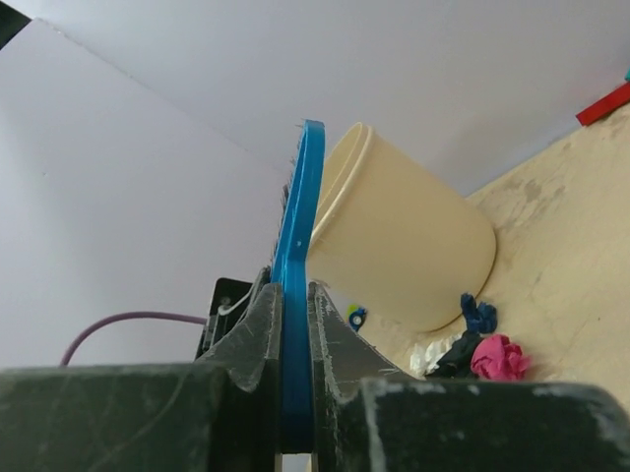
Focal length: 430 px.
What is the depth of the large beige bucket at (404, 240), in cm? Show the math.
Actual size ~ 19.8 cm
Opposite edges: (348, 295), (437, 179)
Size in pixels = sqrt((437 - 348)**2 + (295 - 179)**2) = 146 px
Distance from the camera = focal length * actual size / size in pixels = 430 * 19.8 / 146 = 58.3 cm
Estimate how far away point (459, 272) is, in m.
0.554
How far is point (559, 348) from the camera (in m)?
0.402
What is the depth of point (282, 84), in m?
0.769
